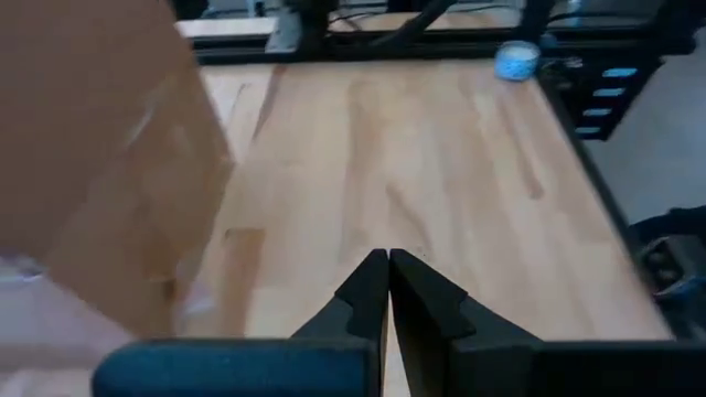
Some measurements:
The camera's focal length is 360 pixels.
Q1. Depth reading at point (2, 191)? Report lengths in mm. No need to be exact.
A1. Approximately 173 mm

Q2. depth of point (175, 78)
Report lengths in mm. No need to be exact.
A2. Approximately 328 mm

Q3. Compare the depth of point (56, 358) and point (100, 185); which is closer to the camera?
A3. Point (100, 185)

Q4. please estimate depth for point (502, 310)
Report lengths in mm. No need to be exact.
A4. Approximately 344 mm

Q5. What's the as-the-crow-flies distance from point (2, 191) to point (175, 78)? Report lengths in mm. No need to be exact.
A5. Approximately 189 mm

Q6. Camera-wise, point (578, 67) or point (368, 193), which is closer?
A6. Point (368, 193)

